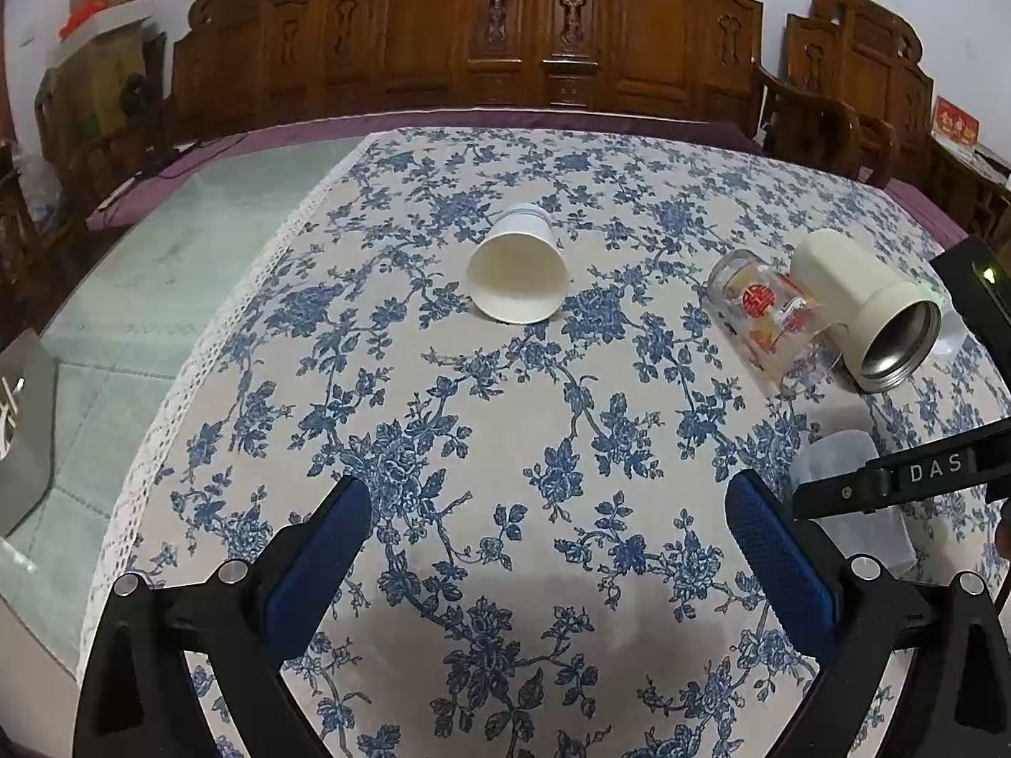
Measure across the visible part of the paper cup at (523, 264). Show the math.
Real span ≈ 6.8 cm
Endpoints: (466, 285), (560, 252)
Span in the image = √((560 - 466)² + (285 - 252)²) = 100 px
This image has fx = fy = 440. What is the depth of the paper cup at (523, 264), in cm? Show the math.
Distance from the camera = focal length × real span / span in the image = 440 × 6.8 / 100 = 29.9 cm
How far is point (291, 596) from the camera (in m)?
0.065
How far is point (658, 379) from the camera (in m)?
0.286
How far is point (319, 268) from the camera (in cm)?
35.5
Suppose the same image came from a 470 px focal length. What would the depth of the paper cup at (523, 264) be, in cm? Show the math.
Distance from the camera = focal length × real span / span in the image = 470 × 6.8 / 100 = 32.0 cm
